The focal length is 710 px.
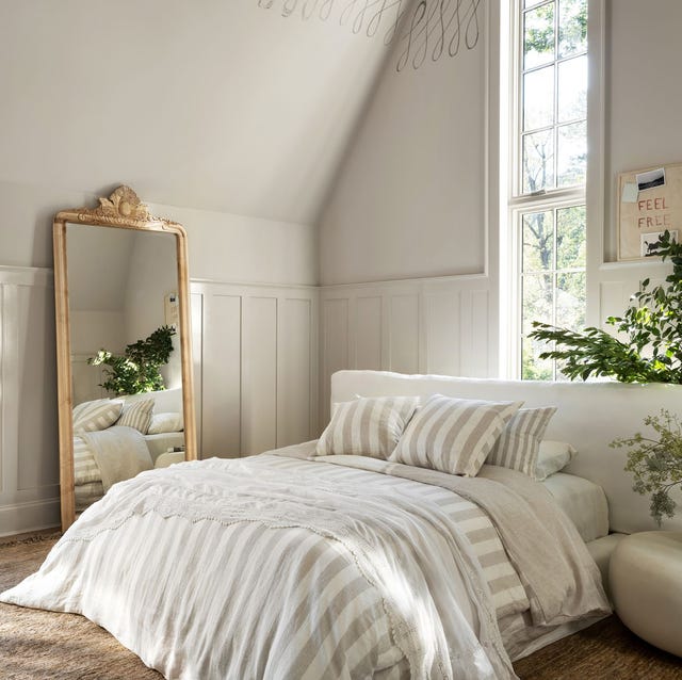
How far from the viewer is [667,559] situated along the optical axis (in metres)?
2.56

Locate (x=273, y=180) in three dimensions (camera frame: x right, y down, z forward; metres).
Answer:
(-0.50, -1.18, 5.25)

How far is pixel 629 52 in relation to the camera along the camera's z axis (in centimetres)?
371

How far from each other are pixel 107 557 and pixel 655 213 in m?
3.03

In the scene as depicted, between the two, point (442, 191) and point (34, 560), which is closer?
point (34, 560)

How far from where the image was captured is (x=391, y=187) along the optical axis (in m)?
5.09

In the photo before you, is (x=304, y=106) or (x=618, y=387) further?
(x=304, y=106)

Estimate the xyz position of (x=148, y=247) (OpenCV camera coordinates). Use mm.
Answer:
(-1266, -607, 4676)

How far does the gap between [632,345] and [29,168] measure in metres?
3.56

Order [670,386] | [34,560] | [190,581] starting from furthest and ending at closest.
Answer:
[34,560], [670,386], [190,581]

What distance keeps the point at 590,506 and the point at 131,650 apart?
2030 millimetres

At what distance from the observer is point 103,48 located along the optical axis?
3.97 m

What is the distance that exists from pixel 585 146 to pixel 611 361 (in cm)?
142

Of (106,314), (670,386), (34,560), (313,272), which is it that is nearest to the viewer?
(670,386)

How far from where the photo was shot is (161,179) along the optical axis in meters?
4.73

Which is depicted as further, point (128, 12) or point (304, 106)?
point (304, 106)

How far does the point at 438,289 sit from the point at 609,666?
2.69 metres

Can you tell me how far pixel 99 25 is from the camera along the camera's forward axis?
3.88 metres

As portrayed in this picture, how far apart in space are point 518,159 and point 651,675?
2.99 m

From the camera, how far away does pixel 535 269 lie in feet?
14.2

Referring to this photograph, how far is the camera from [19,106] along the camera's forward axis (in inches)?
155

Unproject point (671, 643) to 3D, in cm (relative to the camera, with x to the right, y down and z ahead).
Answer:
(116, 107, 250)

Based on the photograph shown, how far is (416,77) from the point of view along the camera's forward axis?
489 centimetres
